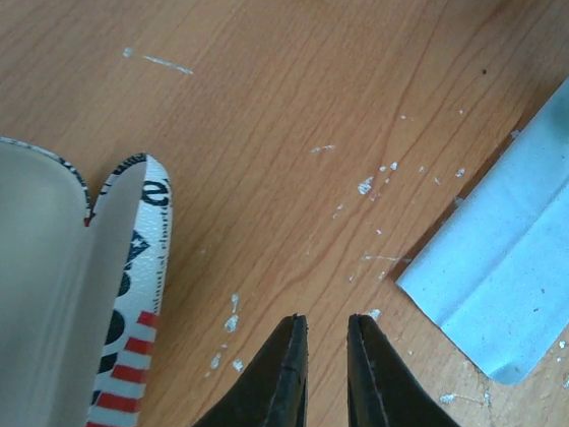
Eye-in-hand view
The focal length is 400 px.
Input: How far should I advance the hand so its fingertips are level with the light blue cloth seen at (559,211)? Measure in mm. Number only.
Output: 94
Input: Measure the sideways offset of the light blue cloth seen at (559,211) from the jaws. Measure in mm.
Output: right: 109
